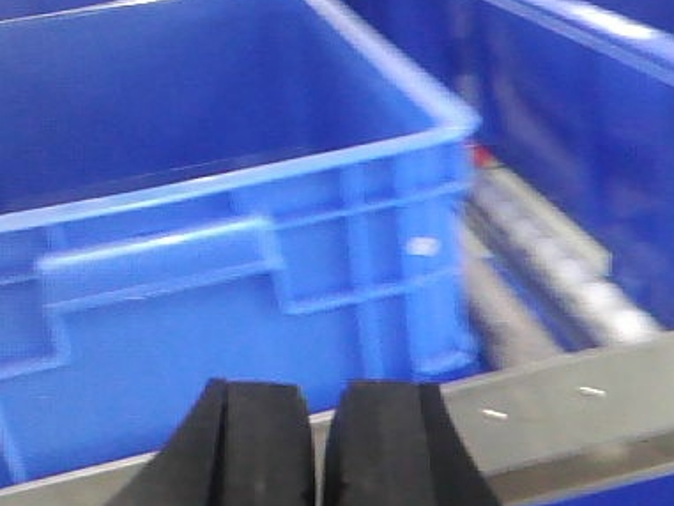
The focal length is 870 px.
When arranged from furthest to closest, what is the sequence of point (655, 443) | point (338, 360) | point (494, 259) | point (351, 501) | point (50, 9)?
point (50, 9) > point (494, 259) > point (655, 443) > point (338, 360) > point (351, 501)

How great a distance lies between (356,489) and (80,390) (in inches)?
14.39

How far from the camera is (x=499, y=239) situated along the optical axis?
703mm

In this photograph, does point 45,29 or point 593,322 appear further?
point 45,29

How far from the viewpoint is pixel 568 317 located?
0.594m

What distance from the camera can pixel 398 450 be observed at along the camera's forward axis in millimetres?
102

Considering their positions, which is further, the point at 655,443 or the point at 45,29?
the point at 45,29

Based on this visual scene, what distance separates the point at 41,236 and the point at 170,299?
0.069 meters

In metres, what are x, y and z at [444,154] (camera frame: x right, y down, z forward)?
(0.053, -0.049, 0.436)

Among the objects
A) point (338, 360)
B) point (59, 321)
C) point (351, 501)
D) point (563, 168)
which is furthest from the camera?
point (563, 168)

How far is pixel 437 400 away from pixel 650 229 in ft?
1.516

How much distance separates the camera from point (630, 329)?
547mm

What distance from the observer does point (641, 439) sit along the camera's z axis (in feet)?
1.755

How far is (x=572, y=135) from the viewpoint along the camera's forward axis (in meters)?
0.617

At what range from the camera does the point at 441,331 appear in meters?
0.481

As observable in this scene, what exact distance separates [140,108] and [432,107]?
1.317 ft

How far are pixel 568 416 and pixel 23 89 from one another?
0.533 m

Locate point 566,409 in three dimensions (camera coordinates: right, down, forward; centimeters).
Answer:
(13.3, 9.1, 51.5)

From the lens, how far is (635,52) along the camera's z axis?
49.3cm

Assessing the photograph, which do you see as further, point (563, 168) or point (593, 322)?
point (563, 168)

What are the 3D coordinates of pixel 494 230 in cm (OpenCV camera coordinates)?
(12.6, -1.8, 71.1)

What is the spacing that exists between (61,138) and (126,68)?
0.089 meters

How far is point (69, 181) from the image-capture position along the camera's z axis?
2.639ft
